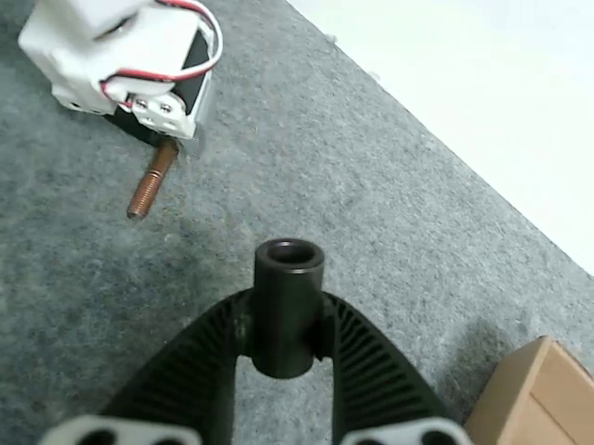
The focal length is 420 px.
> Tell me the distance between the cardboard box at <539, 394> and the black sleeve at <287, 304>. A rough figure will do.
Approximately 24 centimetres.
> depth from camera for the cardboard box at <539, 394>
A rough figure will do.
Approximately 27 centimetres.
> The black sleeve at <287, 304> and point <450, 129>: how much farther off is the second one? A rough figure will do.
Approximately 32 centimetres.
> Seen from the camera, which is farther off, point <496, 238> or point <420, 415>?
Point <496, 238>.
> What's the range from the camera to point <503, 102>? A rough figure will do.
Approximately 40 centimetres.
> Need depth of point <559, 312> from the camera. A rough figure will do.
Approximately 36 centimetres.
